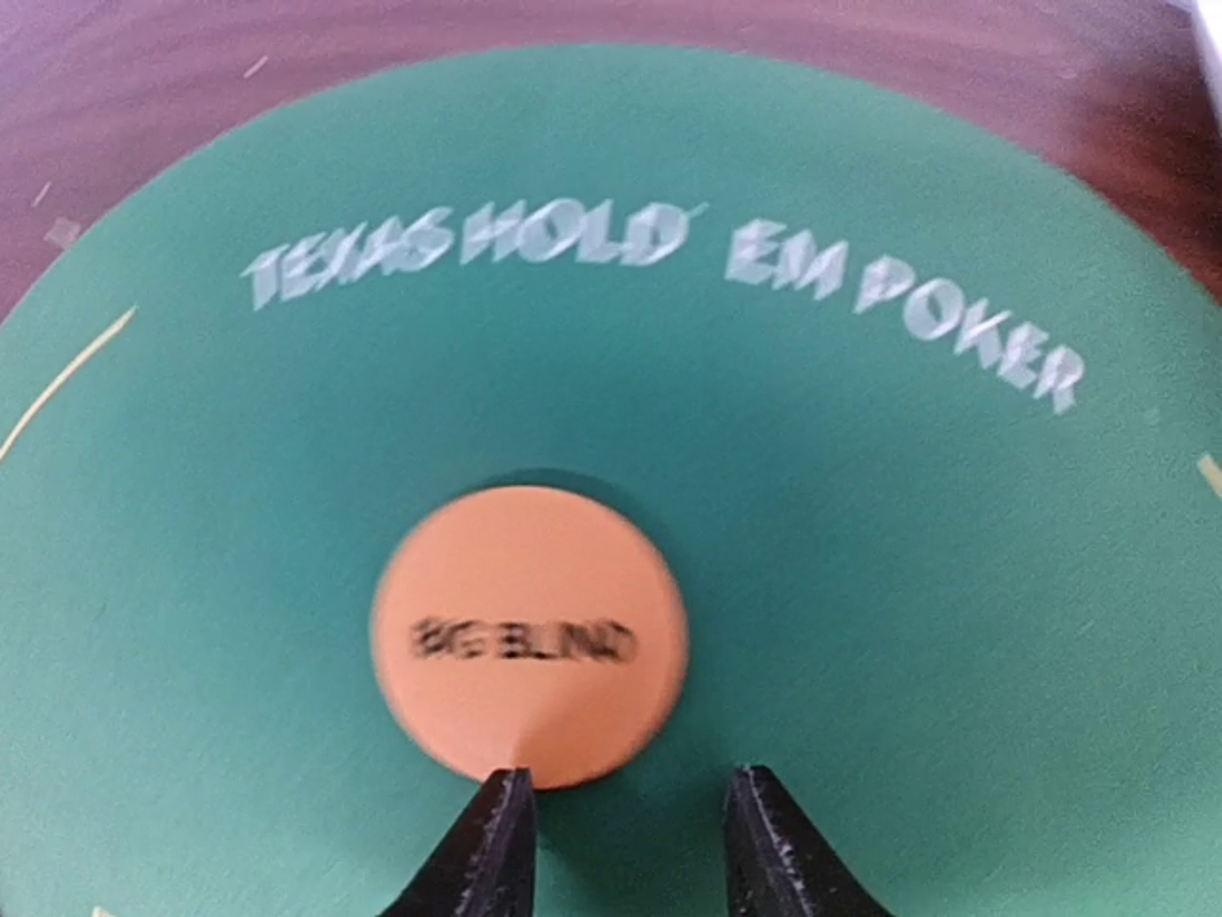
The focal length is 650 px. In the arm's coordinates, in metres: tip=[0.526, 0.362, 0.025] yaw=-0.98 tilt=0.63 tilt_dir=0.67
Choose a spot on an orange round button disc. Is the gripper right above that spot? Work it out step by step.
Orange round button disc: pixel (531, 629)
Spot straight below the gripper: (632, 794)
Offset right in the picture ~ -0.015 m
Offset up in the picture ~ 0.028 m
Picture right, in the arm's axes = (cos(yaw), sin(yaw)) = (cos(-0.98), sin(-0.98)) = (0.557, -0.830)
Picture up, in the arm's axes = (-sin(yaw), cos(yaw)) = (0.830, 0.557)
Move = offset right * picture right + offset up * picture up = -0.015 * (0.557, -0.830) + 0.028 * (0.830, 0.557) = (0.015, 0.028) m
Target = tip + move = (0.526, 0.362) + (0.015, 0.028) = (0.541, 0.390) m
Distance to move = sqrt(0.015**2 + 0.028**2) = 0.032 m
Lined up (within 0.02 m)? 0.032 >= 0.02, so no
